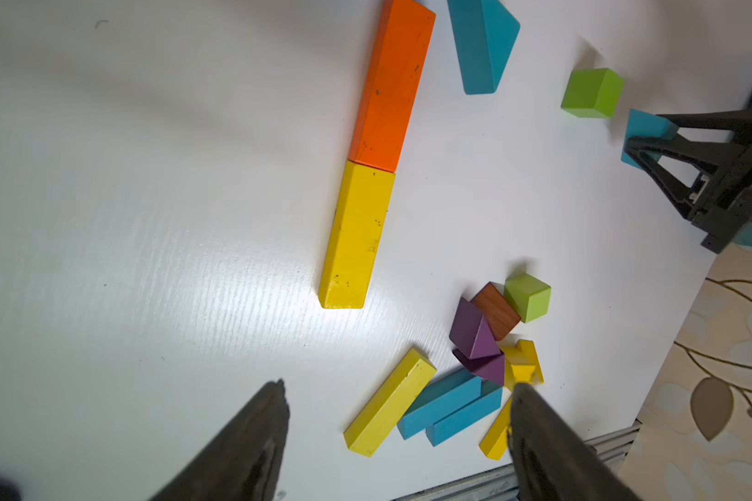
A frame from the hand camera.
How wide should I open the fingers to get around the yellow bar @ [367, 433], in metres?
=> Somewhere near 0.031 metres.
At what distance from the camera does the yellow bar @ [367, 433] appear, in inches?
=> 9.9 inches or so.
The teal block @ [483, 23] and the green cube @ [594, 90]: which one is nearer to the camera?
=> The teal block is in front.
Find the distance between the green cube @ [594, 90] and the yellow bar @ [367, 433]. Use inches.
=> About 12.5 inches, straight-line.
